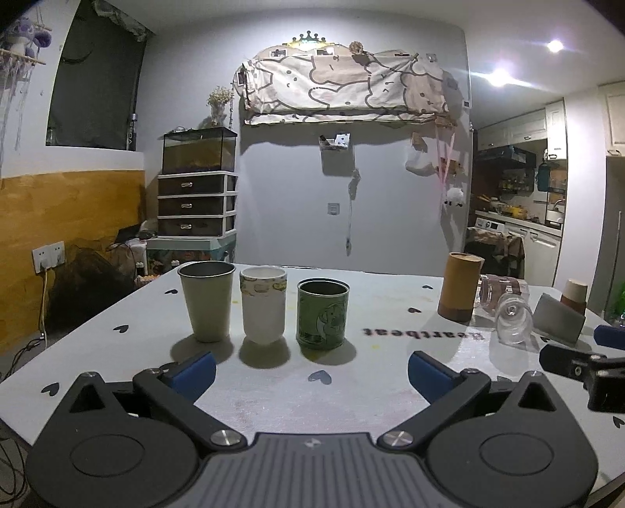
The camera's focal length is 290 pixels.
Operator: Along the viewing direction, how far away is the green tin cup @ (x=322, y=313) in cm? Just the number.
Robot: 38.8
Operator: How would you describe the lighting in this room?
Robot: Bright indoor lighting
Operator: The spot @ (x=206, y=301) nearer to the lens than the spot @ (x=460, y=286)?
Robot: Yes.
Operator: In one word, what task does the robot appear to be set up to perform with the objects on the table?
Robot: Grasping
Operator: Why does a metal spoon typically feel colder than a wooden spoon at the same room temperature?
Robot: Metal conducts heat away from the hand more quickly than wood does.
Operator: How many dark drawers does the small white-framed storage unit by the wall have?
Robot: Three drawers
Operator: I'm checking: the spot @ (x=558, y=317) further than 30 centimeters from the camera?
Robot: Yes.
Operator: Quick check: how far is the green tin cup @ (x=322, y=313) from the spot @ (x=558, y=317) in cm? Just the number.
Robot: 46.5
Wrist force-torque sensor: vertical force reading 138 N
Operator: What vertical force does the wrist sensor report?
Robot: The wrist sensor reports a vertical force of 138 N.
